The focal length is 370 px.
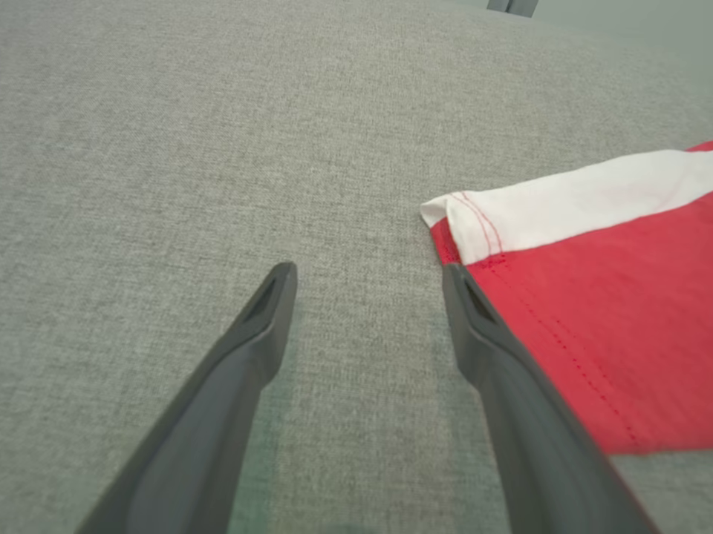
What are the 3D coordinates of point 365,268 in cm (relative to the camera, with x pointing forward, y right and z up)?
(12.7, 0.3, -0.1)

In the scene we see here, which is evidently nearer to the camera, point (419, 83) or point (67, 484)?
point (67, 484)

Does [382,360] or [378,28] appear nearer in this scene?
[382,360]

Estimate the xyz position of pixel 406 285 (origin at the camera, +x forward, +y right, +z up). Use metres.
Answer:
(0.125, 0.017, -0.006)

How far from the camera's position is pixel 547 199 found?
0.145 metres

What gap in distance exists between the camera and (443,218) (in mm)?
136

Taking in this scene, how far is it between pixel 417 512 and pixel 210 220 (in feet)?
0.367

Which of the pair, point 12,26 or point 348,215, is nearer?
point 348,215

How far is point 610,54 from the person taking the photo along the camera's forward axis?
0.838ft

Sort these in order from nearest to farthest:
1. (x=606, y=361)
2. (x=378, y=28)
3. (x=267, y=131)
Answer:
(x=606, y=361) < (x=267, y=131) < (x=378, y=28)

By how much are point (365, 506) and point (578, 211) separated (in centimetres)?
13.1

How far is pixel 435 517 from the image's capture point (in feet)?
0.310

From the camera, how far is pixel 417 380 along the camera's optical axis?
0.361 ft

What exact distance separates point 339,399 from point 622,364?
93 millimetres

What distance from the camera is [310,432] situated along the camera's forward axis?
0.331 ft

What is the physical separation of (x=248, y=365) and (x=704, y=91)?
13.48 inches

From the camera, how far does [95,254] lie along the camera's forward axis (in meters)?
0.119

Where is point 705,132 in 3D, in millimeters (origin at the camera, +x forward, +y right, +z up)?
(199, 204, 79)

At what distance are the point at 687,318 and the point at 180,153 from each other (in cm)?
20.2

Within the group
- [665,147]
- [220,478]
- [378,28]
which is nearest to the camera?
[220,478]

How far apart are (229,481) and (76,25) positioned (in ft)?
0.880

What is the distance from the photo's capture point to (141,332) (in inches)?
4.27

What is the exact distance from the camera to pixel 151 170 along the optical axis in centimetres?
14.1
